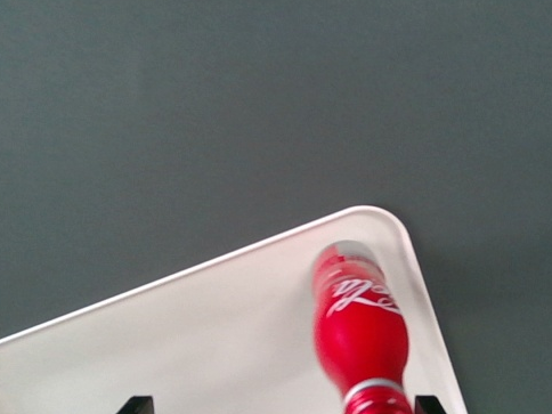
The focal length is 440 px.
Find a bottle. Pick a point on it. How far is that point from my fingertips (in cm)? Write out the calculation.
Where the fingertips would meet: at (280, 403), depth ~ 15.5 cm
Bottle: at (362, 337), depth ~ 21.8 cm
Ahead = object depth - fingertip depth = 21.8 - 15.5 = 6.3 cm
Right of the fingertips ~ 3.7 cm
Down from the fingertips ~ -1.1 cm
Total distance = sqrt(ahead**2 + right**2 + down**2) = sqrt(6.3**2 + 3.7**2 + (-1.1)**2) = 7.4 cm
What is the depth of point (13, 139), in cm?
30.9
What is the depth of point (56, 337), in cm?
35.3
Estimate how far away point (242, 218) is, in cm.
32.8
